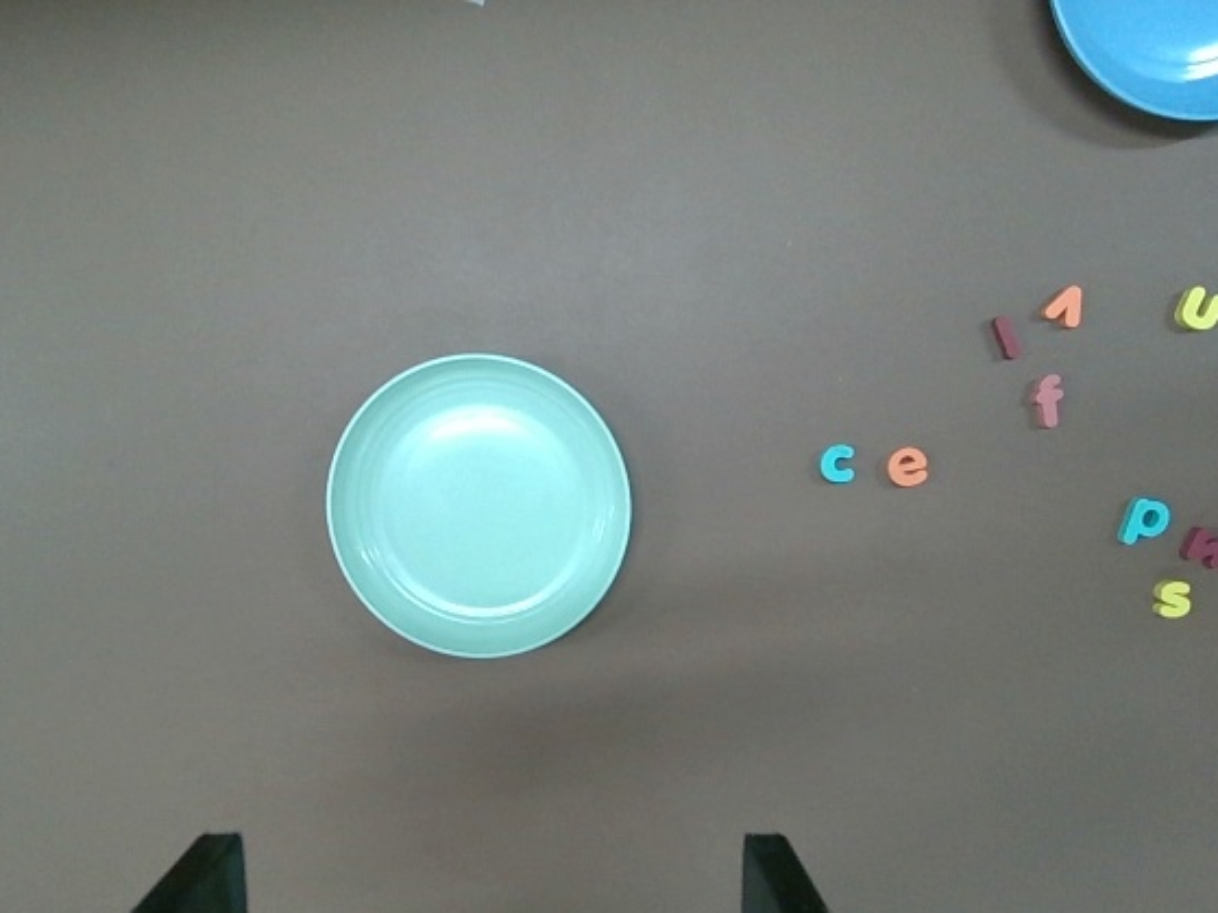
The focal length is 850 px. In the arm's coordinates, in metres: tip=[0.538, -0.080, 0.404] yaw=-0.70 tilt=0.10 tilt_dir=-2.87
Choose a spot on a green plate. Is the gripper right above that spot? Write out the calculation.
Green plate: at (478, 504)
Going straight down, the gripper lands at: (566, 525)
Error right in the image ≈ -0.058 m
Error up in the image ≈ 0.015 m
Image right, in the arm's axes = (cos(yaw), sin(yaw)) = (cos(-0.70), sin(-0.70)) = (0.765, -0.644)
Image up, in the arm's axes = (-sin(yaw), cos(yaw)) = (0.644, 0.765)
Move = error right * image right + error up * image up = -0.058 * (0.765, -0.644) + 0.015 * (0.644, 0.765) = (-0.035, 0.049) m
Goal = tip + move = (0.538, -0.080) + (-0.035, 0.049) = (0.503, -0.031) m
Distance to move = sqrt((-0.035)^2 + 0.049^2) = 0.060 m
Lined up (within 0.02 m)? 0.060 >= 0.02, so no
